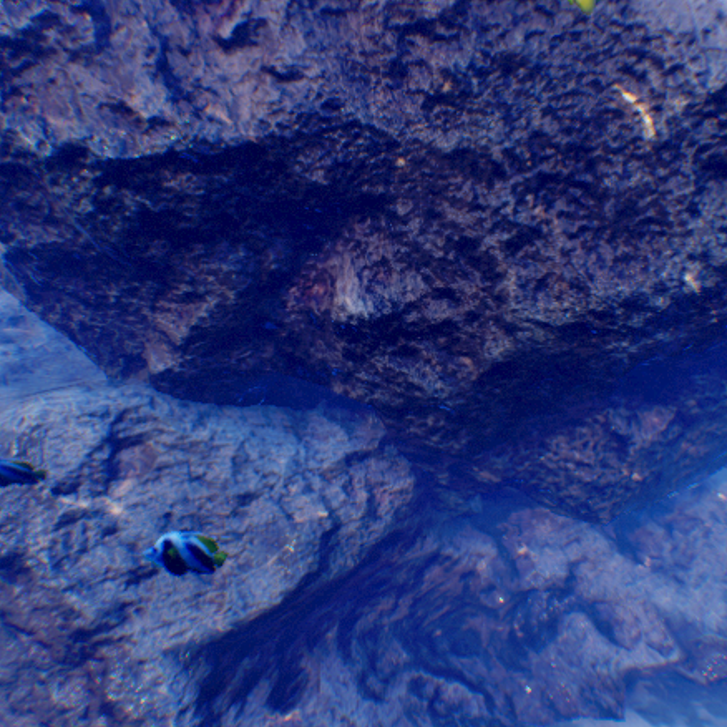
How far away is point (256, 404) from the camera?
5916mm

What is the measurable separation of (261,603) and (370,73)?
4.63m

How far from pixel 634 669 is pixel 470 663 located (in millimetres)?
1985

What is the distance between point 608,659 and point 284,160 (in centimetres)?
667

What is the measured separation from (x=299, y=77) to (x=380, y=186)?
99 cm

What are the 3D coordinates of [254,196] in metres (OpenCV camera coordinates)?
(-0.86, -1.34, 4.14)

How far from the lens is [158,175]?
3814mm

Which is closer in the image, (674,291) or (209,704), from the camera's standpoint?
(674,291)

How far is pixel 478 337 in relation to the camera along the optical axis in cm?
436

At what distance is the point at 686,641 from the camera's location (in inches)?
264

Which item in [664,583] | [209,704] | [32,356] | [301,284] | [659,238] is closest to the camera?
[659,238]

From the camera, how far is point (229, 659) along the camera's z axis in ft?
17.4

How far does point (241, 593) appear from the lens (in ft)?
16.8

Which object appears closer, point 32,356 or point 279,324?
point 279,324

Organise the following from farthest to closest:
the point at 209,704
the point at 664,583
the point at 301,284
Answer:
1. the point at 664,583
2. the point at 209,704
3. the point at 301,284

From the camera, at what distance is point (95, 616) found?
4871mm

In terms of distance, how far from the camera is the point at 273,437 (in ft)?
18.9

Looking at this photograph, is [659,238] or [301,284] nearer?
[659,238]

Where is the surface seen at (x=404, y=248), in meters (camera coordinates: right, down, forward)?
(0.34, -0.96, 4.29)

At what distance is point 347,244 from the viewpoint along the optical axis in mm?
4466

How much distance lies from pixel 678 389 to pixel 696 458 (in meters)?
1.25

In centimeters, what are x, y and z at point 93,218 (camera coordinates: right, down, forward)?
(-199, -109, 392)

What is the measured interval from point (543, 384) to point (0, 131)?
4.73 m
